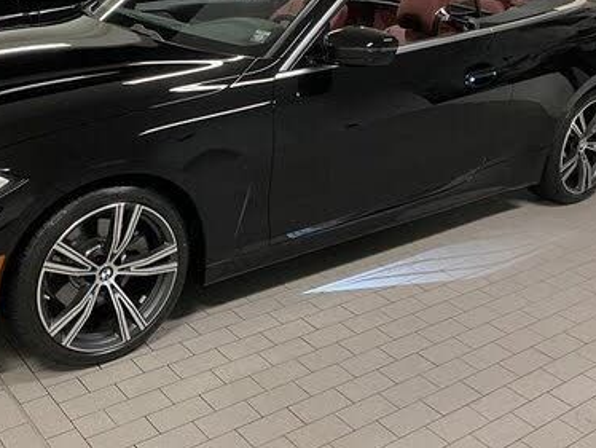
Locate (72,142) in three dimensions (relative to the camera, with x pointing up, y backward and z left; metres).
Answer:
(0.23, -2.13, 0.64)

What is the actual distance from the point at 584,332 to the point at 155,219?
5.30 ft

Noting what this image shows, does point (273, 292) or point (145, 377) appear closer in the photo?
point (145, 377)

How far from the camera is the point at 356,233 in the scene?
2985 millimetres

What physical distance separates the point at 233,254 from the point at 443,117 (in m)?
1.04

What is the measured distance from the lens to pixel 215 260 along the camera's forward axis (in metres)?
2.59

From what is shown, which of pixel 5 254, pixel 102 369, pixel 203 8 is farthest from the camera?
pixel 203 8

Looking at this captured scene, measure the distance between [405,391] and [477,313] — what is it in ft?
2.06

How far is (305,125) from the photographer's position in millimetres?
2619

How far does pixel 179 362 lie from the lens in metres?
2.51

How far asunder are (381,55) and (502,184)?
119cm

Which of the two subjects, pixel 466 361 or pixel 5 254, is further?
pixel 466 361

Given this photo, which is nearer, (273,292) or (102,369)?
(102,369)

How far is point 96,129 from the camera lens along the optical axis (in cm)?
218

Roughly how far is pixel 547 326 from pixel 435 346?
48cm

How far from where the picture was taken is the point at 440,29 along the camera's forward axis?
10.8 feet

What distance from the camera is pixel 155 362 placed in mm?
2492

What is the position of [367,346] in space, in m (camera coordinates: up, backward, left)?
(-0.42, -2.71, -0.23)

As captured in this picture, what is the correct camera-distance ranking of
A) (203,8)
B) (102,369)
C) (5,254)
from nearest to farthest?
(5,254) < (102,369) < (203,8)

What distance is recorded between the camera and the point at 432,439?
2.29m

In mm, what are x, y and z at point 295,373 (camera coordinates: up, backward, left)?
(-477, -2520, 11)

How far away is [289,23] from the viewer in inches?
105

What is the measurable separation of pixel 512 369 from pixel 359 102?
1.03m
